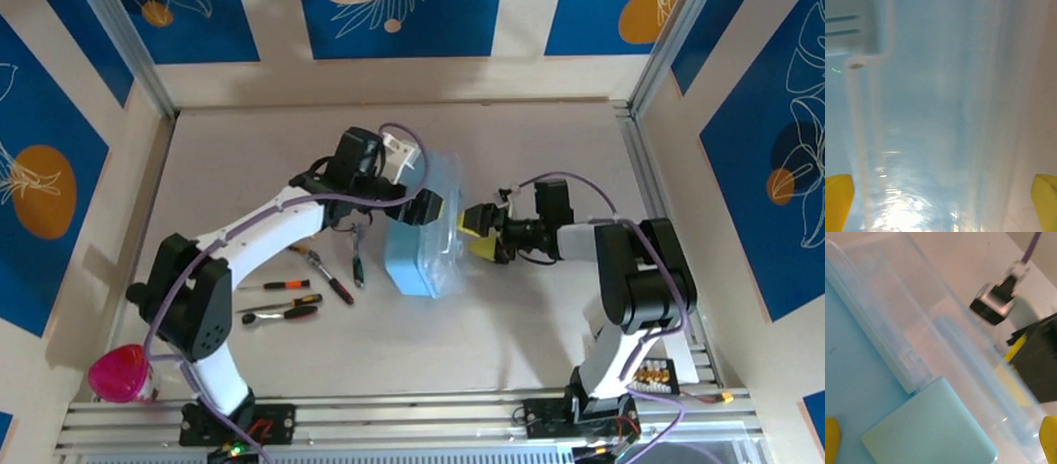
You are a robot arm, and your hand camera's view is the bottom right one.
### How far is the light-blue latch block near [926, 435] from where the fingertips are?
roughly 1.3cm

